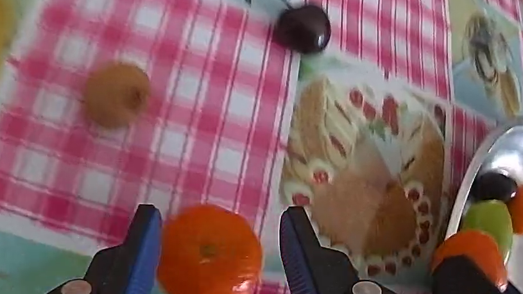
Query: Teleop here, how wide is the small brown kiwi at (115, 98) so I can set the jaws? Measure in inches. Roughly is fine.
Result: Something like 1 in.
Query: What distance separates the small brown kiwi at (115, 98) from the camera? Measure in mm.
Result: I'd say 140 mm.
